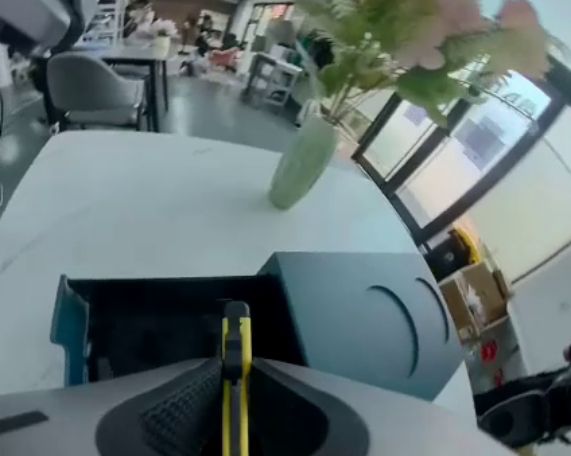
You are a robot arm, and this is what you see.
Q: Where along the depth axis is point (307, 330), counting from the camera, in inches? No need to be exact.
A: 5 inches
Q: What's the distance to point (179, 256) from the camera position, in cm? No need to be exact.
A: 18 centimeters
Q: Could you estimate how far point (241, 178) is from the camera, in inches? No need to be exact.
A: 12 inches
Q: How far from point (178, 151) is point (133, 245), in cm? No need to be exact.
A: 18 centimeters
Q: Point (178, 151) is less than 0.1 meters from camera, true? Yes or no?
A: no
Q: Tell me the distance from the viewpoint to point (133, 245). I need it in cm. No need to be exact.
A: 16 centimeters
